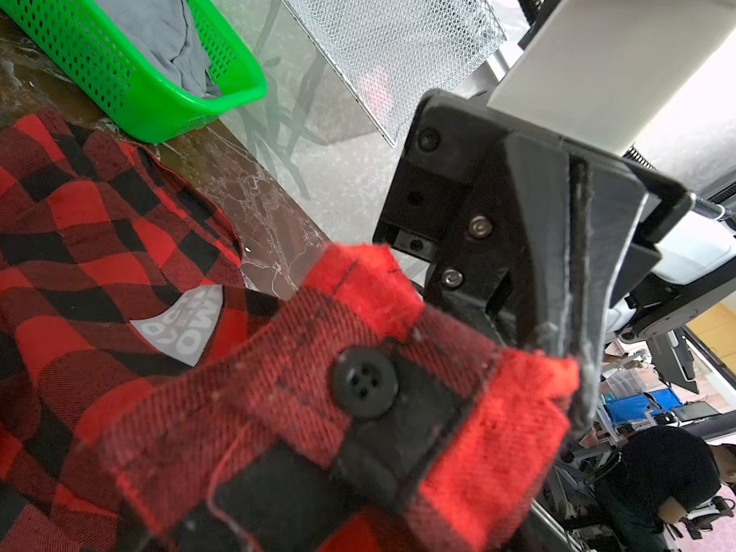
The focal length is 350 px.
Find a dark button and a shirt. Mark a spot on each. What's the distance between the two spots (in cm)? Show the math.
Dark button: pixel (366, 384), depth: about 6.3 cm
Shirt: pixel (54, 423), depth: about 18.4 cm
Gap in the image plane: about 16.4 cm
Depth gap = 18.4 - 6.3 = 12.1 cm
Total distance = sqrt(gap in the image plane^2 + depth gap^2) = sqrt(16.4^2 + 12.1^2) = 20.4 cm
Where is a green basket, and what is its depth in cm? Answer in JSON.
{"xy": [61, 20], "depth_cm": 32.3}
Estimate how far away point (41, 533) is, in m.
0.18
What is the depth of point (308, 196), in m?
0.67
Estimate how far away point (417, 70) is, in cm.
50.6
